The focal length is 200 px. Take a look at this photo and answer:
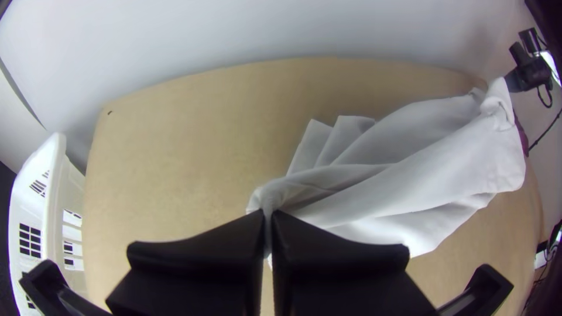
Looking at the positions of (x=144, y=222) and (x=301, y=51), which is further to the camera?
(x=301, y=51)

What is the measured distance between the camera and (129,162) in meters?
0.19

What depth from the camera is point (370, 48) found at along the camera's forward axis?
0.40m

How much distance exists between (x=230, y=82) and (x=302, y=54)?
228mm

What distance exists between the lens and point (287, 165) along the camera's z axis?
0.19 meters

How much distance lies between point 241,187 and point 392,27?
0.51 meters

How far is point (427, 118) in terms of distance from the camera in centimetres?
18.0

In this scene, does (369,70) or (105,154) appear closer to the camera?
(105,154)

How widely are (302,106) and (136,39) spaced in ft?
1.07

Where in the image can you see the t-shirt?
(380,186)

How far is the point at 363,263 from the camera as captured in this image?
0.128ft

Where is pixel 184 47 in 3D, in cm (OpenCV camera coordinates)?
(-15.5, -21.6, 31.4)

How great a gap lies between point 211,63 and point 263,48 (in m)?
0.11

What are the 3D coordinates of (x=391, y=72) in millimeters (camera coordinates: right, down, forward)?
(221, -158, 281)

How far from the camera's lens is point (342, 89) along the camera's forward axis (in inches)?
9.73

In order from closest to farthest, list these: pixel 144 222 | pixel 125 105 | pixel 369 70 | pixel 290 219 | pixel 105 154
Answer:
pixel 290 219 < pixel 144 222 < pixel 105 154 < pixel 125 105 < pixel 369 70

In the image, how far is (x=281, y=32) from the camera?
1.101 ft

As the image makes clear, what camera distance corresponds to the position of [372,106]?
23.5 centimetres
